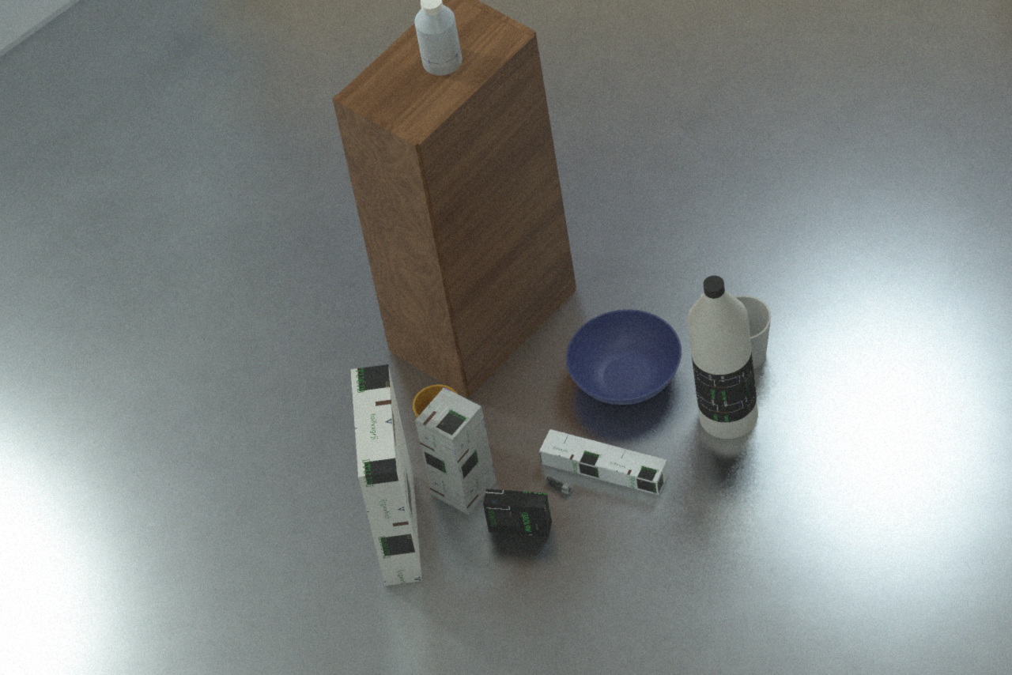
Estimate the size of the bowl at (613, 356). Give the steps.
Physical size ≈ 17.3 cm
Edge pixels: (566, 356), (681, 356)
Apparent size = 681 − 566 = 115 px
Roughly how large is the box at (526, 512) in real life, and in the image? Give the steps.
Physical size ≈ 9.8 cm
Edge pixels: (484, 510), (550, 514)
Apparent size = √((550 − 484)² + (514 − 510)²) = 66 px
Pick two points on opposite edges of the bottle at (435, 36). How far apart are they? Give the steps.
Physical size ≈ 5.6 cm
Edge pixels: (418, 40), (457, 32)
Apparent size = √((457 − 418)² + (40 − 32)²) = 40 px
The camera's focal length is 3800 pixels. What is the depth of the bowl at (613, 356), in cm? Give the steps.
Distance = focal length × physical size ÷ apparent size = 3800 × 17.3 ÷ 115 = 571.7 cm
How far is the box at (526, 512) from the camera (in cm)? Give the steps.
Distance = focal length × physical size ÷ apparent size = 3800 × 9.8 ÷ 66 = 564.2 cm
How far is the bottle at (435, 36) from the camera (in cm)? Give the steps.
Distance = focal length × physical size ÷ apparent size = 3800 × 5.6 ÷ 40 = 532.0 cm
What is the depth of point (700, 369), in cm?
553.4
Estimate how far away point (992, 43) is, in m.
6.075
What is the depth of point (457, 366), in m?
5.693
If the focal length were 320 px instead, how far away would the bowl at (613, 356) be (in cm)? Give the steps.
Distance = focal length × physical size ÷ apparent size = 320 × 17.3 ÷ 115 = 48.1 cm
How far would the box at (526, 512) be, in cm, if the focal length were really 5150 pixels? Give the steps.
Distance = focal length × physical size ÷ apparent size = 5150 × 9.8 ÷ 66 = 764.7 cm
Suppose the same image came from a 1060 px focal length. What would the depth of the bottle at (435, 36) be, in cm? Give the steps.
Distance = focal length × physical size ÷ apparent size = 1060 × 5.6 ÷ 40 = 148.4 cm
